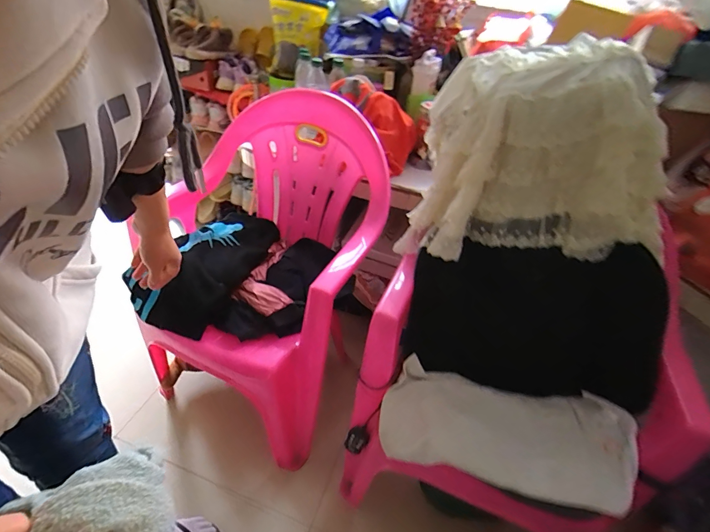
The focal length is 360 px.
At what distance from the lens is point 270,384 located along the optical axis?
2.571 ft

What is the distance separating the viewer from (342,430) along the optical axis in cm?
99.8

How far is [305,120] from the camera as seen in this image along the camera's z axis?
0.940m

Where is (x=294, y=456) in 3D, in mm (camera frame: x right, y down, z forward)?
(-159, 498, 949)

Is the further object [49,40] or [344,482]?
[344,482]

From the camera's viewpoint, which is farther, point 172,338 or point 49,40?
point 172,338

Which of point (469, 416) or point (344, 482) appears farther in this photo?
point (344, 482)

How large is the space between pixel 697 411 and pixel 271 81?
1334 millimetres

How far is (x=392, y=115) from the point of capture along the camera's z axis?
94.6 cm

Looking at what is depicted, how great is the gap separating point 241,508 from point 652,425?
2.935 feet

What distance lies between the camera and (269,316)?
0.818 metres

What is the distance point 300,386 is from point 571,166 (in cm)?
66.5

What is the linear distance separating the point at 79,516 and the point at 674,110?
1179 mm

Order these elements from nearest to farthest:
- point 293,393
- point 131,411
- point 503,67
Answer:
point 503,67
point 293,393
point 131,411

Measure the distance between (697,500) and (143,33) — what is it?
50.86 inches

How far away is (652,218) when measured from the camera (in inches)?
24.40

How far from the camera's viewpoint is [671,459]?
0.582 metres

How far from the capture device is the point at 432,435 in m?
0.661

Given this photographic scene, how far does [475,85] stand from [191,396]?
1057 mm

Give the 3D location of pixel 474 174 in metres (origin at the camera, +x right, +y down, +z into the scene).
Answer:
(0.212, -0.163, 0.645)

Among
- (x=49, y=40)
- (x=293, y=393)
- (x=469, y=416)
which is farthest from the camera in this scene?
(x=293, y=393)

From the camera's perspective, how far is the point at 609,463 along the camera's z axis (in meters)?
0.594

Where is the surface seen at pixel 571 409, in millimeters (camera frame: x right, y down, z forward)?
(415, 275, 697)
